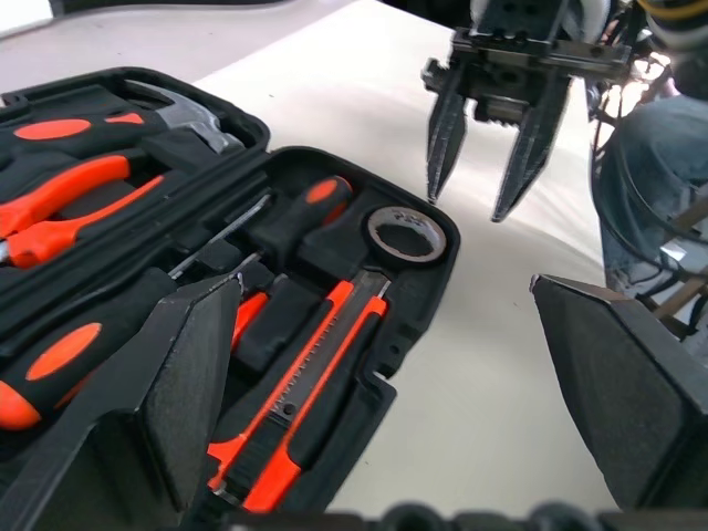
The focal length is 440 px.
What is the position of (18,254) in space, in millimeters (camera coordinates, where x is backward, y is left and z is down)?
(-192, 149, -5)

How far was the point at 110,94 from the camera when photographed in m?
0.293

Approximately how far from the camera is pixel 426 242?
10.86 inches

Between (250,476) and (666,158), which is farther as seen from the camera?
(666,158)

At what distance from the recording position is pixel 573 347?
8.5 cm

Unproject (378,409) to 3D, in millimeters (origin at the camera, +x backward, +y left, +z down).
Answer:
(-182, -11, 60)

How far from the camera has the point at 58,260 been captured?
19.2 centimetres

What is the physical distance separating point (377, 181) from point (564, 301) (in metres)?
0.215

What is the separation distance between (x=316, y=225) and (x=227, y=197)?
0.054 m

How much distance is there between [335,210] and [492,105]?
0.110 m

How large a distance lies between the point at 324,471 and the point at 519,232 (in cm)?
24.4

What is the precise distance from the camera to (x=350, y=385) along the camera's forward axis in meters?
0.192

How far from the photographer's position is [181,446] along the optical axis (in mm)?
69

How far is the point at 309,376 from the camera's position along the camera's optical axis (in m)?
0.191

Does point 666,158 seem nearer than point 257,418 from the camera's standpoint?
No

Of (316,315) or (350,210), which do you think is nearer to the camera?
(316,315)

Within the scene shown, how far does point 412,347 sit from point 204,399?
0.150 meters

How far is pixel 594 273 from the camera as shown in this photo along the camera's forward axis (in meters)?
0.321

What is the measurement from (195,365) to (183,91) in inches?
11.38

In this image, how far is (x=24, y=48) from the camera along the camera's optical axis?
340 mm

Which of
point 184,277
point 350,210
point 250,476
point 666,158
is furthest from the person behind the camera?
point 666,158

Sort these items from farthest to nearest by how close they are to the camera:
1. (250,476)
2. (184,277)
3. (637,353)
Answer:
(184,277) > (250,476) > (637,353)

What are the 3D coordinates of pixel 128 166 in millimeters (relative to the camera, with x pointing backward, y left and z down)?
(-253, 130, -58)
